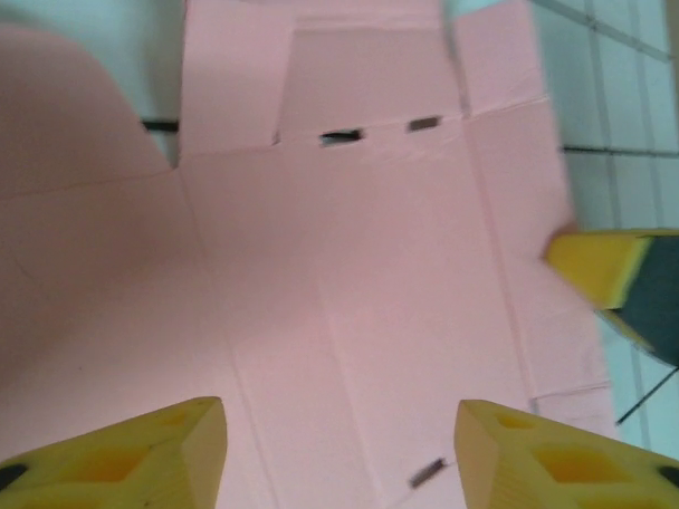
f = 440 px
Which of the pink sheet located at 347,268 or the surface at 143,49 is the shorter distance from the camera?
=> The surface at 143,49
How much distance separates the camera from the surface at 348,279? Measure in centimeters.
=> ~17.5 centimeters
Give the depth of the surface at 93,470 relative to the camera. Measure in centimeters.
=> ~7.0 centimeters
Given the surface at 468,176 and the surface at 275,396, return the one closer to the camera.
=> The surface at 275,396
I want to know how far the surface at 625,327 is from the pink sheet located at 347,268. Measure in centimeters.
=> ~12.4 centimeters
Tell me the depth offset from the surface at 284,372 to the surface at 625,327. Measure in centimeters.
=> ~3.6 centimeters
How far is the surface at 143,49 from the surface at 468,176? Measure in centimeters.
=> ~15.1 centimeters
